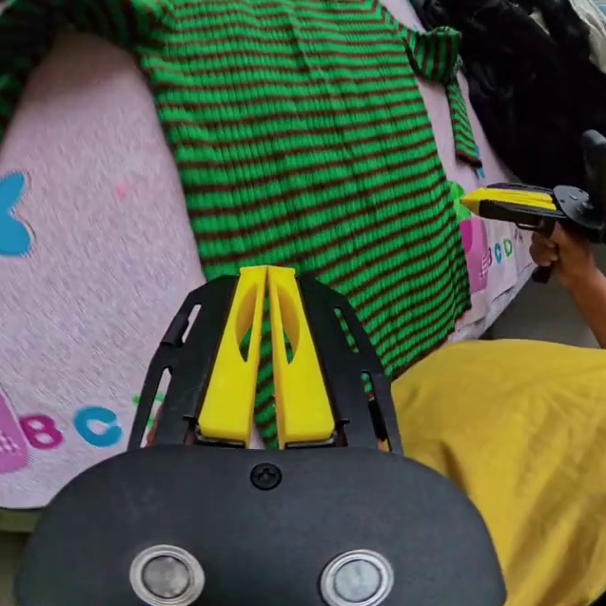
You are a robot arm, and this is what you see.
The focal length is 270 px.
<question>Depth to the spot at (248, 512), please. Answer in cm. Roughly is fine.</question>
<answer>4 cm.</answer>
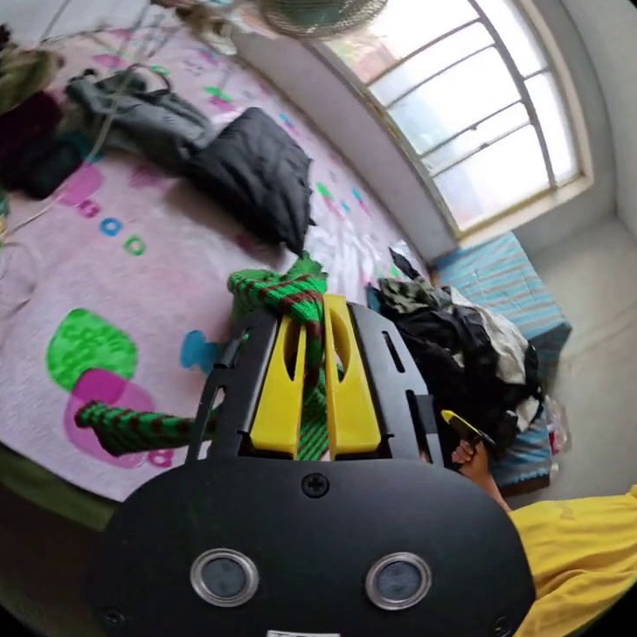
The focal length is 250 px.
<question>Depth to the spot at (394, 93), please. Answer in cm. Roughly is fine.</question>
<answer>141 cm.</answer>
